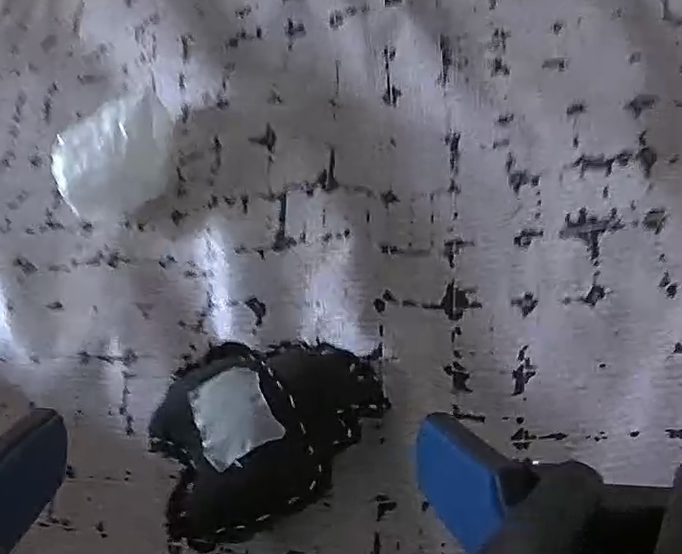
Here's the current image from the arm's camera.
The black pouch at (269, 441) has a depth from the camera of 6.8 inches.
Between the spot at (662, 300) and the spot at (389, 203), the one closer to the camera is the spot at (662, 300).
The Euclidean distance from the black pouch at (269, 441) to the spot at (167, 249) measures 4.0 inches.
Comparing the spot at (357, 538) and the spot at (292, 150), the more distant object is the spot at (292, 150).
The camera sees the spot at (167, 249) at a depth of 9.8 inches.
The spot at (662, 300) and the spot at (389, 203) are 3.5 inches apart.
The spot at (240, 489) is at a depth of 6.7 inches.
